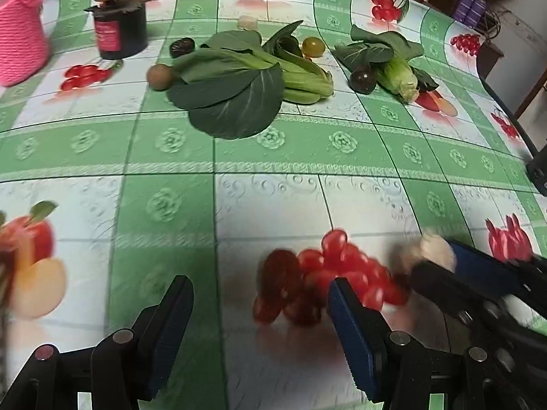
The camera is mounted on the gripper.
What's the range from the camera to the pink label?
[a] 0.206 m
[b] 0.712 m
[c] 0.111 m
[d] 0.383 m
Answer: a
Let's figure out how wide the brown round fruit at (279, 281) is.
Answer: 0.023 m
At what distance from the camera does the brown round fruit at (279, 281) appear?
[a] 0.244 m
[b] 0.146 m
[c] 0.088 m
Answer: b
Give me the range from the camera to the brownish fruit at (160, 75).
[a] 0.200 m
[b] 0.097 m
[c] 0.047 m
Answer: a
